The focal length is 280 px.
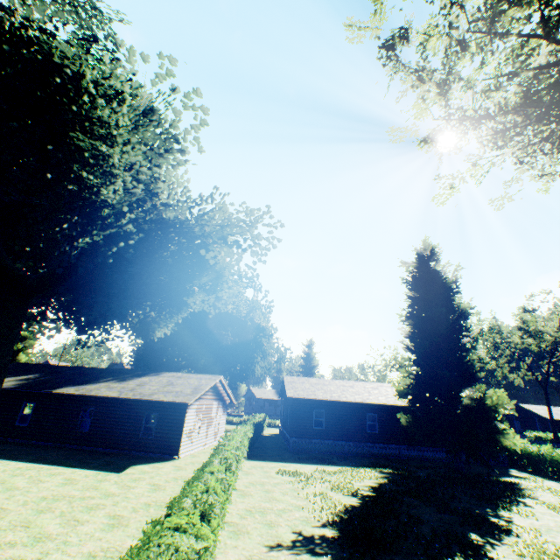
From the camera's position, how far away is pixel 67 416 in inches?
816

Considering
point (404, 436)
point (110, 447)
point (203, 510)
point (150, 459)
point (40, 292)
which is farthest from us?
point (404, 436)

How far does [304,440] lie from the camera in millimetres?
25328

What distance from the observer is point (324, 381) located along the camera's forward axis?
3131cm

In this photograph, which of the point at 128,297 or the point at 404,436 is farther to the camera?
the point at 404,436

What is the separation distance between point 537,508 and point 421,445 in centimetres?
1216

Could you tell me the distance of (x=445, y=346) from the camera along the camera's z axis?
78.5ft

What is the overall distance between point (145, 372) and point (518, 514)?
27.0 m

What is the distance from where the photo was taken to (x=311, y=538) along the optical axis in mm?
9289

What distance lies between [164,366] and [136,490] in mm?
30581

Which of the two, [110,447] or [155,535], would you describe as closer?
[155,535]

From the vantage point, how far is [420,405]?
24.2m

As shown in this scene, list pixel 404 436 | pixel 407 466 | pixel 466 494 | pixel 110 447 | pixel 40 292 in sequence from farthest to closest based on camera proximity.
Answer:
pixel 404 436 → pixel 407 466 → pixel 110 447 → pixel 40 292 → pixel 466 494

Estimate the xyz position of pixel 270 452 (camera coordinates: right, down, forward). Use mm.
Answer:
(-778, 14639, 23719)

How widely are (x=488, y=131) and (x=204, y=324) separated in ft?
110

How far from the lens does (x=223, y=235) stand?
55.8 feet

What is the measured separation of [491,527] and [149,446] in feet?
63.6

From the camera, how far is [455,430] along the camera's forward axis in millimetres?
21453

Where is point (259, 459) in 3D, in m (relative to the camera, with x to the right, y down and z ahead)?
(-1.52, 13.28, 20.67)

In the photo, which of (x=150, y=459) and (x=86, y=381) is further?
(x=86, y=381)

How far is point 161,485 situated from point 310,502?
7116 millimetres

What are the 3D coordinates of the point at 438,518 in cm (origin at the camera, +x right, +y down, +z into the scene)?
(674, 1011, 1188)

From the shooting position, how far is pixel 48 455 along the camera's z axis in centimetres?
1744
